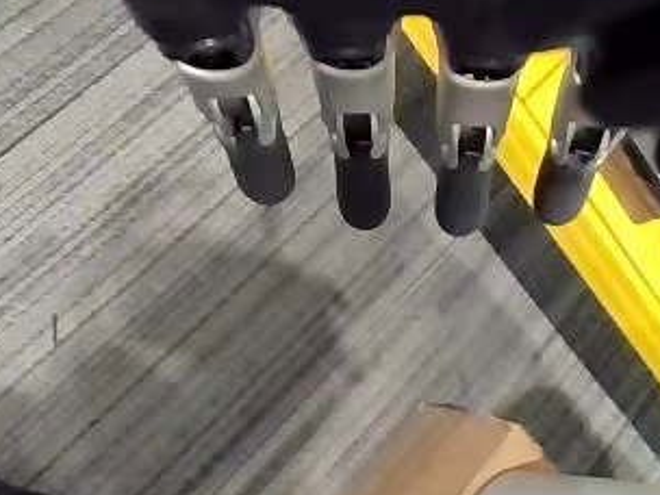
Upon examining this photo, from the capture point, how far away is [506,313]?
79.5 centimetres

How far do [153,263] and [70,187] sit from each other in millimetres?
96

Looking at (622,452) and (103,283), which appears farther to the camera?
(622,452)

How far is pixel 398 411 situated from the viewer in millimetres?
737

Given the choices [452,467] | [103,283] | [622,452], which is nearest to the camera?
[452,467]

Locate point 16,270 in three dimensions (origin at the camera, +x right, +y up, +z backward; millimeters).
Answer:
(-279, -26, -660)

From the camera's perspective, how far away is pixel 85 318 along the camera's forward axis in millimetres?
661

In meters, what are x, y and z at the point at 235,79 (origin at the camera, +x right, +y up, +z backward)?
(-0.016, 0.028, -0.129)

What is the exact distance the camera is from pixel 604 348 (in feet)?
2.77

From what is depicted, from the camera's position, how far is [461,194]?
17.9 cm

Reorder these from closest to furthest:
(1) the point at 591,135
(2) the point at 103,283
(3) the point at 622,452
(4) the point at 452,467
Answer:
1. (1) the point at 591,135
2. (4) the point at 452,467
3. (2) the point at 103,283
4. (3) the point at 622,452

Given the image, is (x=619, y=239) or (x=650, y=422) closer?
(x=619, y=239)

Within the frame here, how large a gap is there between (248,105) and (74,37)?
0.62 m

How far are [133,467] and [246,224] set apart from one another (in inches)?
10.24

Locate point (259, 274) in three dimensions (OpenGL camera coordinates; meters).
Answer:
(-0.070, -0.029, -0.699)

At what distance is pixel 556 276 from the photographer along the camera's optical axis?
823 mm

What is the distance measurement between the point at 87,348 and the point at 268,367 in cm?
16.6

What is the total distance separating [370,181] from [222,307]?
1.730ft

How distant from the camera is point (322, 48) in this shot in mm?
136

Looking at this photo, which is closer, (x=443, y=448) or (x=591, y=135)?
(x=591, y=135)

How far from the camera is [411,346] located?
0.75m

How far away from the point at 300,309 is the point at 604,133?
0.58 metres

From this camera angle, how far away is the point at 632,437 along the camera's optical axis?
2.782ft
